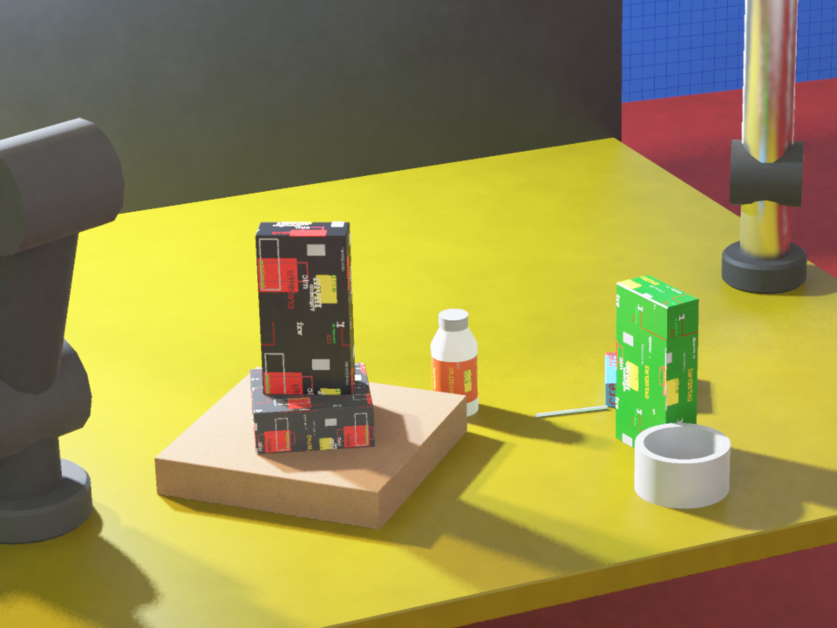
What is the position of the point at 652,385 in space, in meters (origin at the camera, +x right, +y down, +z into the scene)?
(0.230, 0.071, 2.517)

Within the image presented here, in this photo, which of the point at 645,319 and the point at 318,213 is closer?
the point at 645,319

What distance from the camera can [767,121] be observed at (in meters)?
2.88

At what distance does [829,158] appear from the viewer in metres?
5.25

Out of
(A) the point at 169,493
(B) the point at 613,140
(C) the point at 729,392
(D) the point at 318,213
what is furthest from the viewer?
(B) the point at 613,140

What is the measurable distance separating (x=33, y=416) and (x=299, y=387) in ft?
0.90

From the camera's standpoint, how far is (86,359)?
281.5 centimetres

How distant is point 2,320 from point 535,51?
4.109ft

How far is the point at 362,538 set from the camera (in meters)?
2.40

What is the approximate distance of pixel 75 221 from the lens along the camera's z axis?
2.26 metres

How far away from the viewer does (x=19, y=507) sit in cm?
240.1

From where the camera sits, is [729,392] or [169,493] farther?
[729,392]

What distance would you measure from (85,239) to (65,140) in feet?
3.01

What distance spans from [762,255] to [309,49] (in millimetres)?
684

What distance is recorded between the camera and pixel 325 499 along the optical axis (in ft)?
7.96

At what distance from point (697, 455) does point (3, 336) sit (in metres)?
0.69

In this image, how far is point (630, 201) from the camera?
10.661 ft

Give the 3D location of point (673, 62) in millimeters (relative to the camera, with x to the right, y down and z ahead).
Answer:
(562, -554, 5630)

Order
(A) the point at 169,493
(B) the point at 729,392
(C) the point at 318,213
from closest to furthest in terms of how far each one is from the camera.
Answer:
(A) the point at 169,493, (B) the point at 729,392, (C) the point at 318,213

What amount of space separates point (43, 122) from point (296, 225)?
798mm

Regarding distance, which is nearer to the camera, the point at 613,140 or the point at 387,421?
the point at 387,421

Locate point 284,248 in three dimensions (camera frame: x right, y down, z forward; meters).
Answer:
(-0.128, -0.063, 2.448)

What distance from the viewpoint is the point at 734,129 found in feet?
17.84
